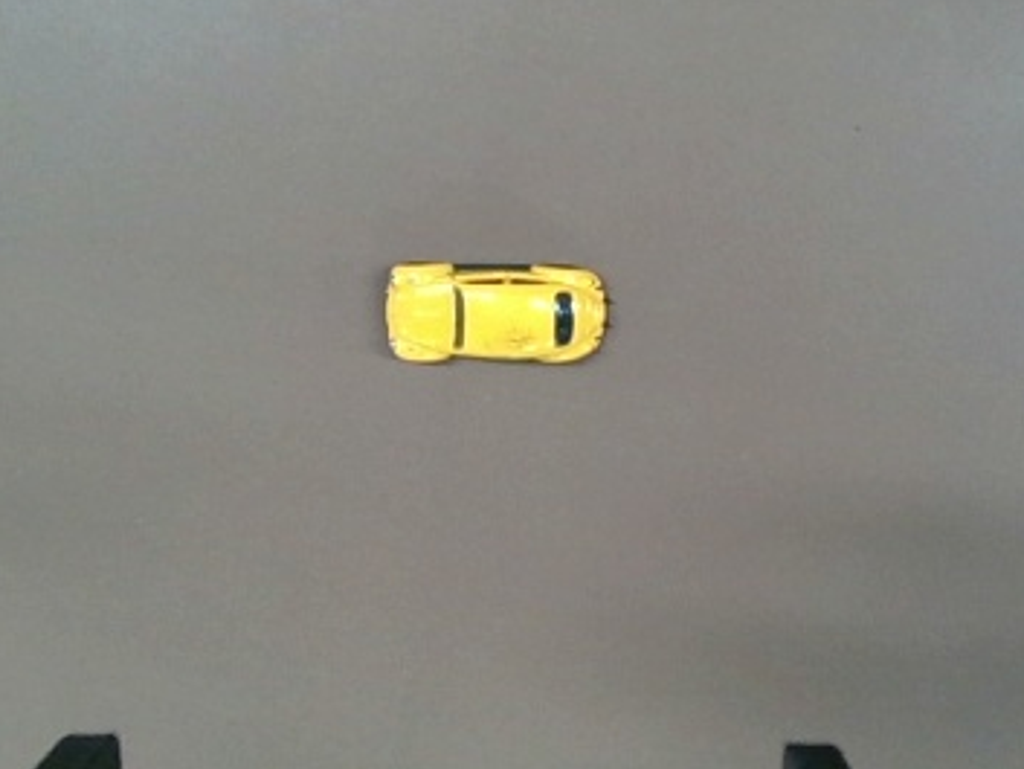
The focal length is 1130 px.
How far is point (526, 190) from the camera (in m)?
0.551
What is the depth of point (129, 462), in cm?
58.5
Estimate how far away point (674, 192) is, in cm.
54.8
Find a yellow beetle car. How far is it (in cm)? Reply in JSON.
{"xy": [448, 311], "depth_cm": 53.0}
